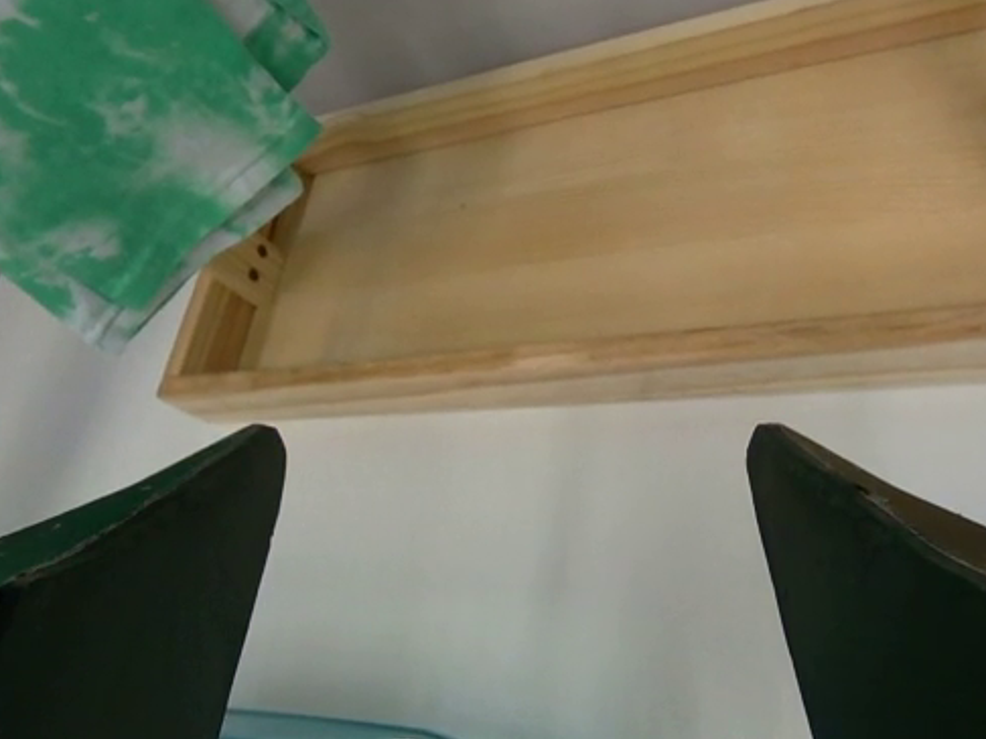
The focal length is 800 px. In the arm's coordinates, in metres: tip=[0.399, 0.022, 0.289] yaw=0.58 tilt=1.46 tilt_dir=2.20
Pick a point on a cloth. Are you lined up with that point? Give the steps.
Cloth: at (102, 39)
Going straight down, the gripper lands at: (773, 677)
Gap right in the image: about -0.207 m
Gap up in the image: about 0.239 m
Image right, in the arm's axes = (cos(yaw), sin(yaw)) = (cos(0.58), sin(0.58)) = (0.836, 0.548)
Image up, in the arm's axes = (-sin(yaw), cos(yaw)) = (-0.548, 0.836)
Move = gap right * image right + gap up * image up = -0.207 * (0.836, 0.548) + 0.239 * (-0.548, 0.836) = (-0.304, 0.086) m
Goal = tip + move = (0.399, 0.022) + (-0.304, 0.086) = (0.095, 0.108) m
Distance to move = sqrt((-0.304)^2 + 0.086^2) = 0.316 m
Lined up (within 0.02 m)? 0.316 >= 0.02, so no
